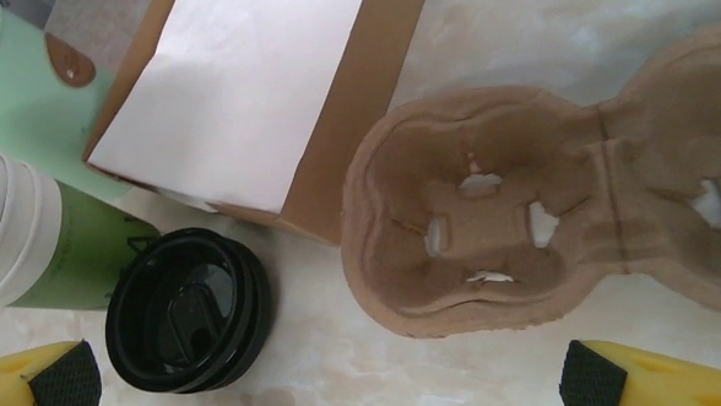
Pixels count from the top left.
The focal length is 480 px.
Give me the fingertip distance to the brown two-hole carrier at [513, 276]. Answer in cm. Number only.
15.1
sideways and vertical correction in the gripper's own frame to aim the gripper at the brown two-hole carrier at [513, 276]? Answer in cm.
right: 8.4, then down: 6.1
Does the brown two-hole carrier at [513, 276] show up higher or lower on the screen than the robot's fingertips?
higher
